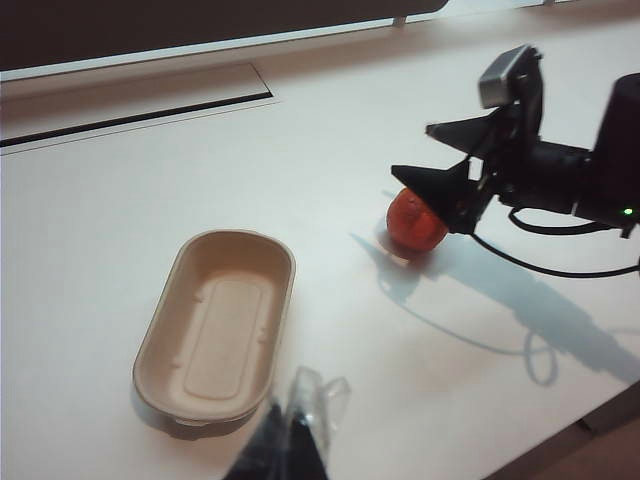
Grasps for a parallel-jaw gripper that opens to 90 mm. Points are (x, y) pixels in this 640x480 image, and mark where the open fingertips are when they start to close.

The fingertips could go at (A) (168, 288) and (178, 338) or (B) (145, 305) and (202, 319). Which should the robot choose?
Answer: B

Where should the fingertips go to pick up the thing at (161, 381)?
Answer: [[152, 310], [195, 312]]

